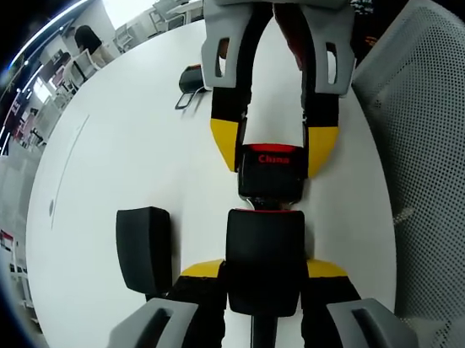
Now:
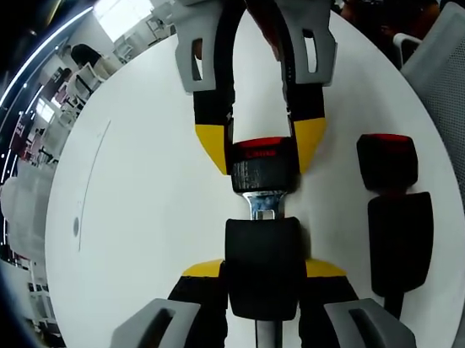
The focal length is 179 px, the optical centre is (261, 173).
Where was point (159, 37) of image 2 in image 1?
[160, 30]
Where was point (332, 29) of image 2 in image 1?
hidden
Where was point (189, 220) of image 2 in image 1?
[114, 204]
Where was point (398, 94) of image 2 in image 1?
hidden
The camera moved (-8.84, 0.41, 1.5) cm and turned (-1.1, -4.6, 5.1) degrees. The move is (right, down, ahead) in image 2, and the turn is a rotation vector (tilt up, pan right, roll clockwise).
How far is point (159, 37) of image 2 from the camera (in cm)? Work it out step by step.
Same point in image 1: (160, 30)
Lens distortion: too large to triangulate
Depth ≈ 249.2 cm
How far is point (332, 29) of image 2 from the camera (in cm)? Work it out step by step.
Same point in image 1: hidden, so can't triangulate
Depth ≈ 25.4 cm
